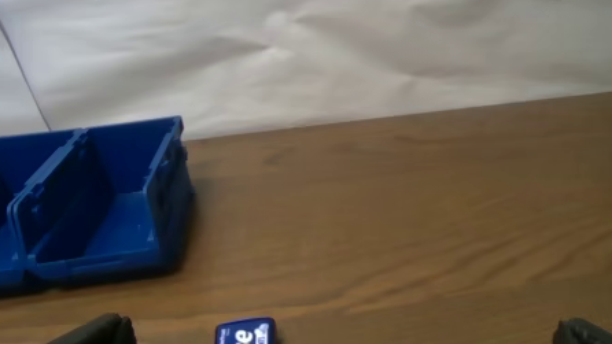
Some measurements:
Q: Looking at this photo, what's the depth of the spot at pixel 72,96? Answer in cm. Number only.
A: 58.2
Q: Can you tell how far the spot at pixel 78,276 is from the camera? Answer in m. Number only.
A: 0.368
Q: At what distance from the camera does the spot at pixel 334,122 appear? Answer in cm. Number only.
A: 62.5
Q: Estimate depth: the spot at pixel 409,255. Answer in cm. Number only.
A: 36.8
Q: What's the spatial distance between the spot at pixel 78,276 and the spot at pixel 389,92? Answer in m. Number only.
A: 0.422
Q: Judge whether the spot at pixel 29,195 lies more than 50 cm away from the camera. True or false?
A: false
